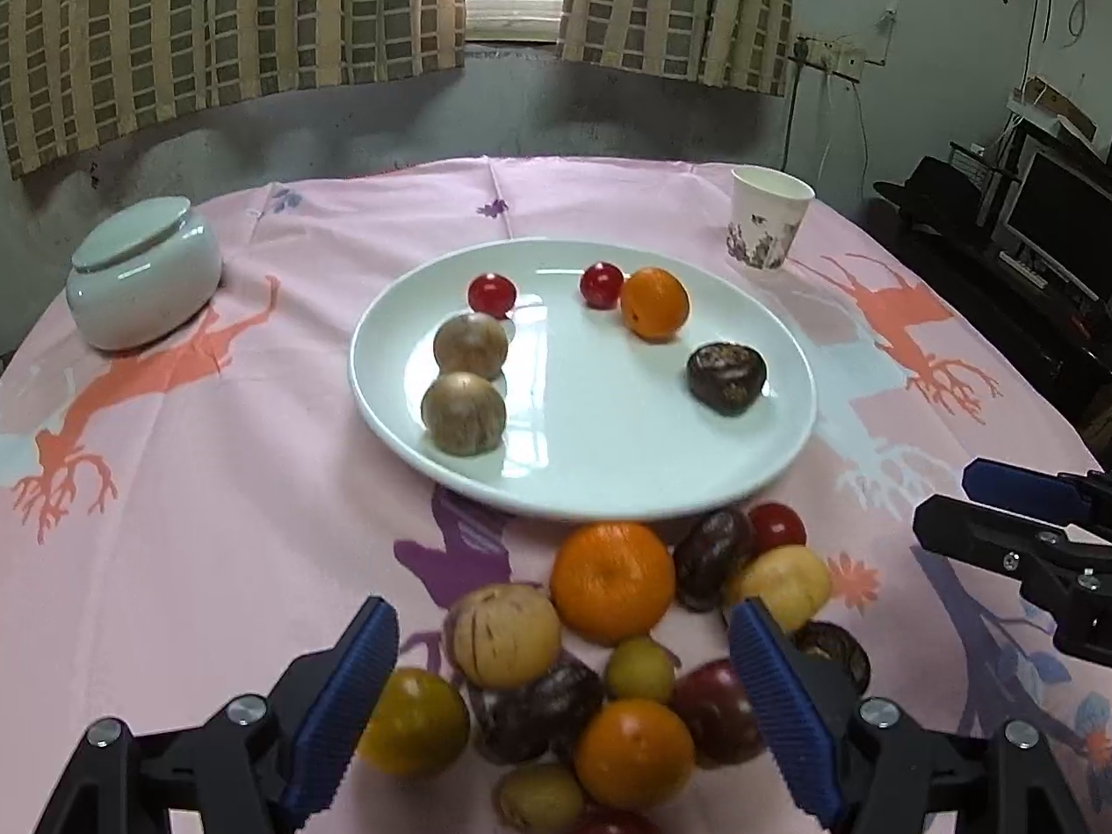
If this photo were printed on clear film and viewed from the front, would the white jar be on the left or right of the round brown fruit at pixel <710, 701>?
left
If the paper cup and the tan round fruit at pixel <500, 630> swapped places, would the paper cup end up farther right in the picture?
no
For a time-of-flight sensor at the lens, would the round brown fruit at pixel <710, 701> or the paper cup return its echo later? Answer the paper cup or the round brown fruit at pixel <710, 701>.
the paper cup
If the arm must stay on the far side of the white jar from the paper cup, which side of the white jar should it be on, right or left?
left
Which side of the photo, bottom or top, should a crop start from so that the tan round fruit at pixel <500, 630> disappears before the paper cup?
bottom
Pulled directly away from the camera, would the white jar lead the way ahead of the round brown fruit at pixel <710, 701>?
yes
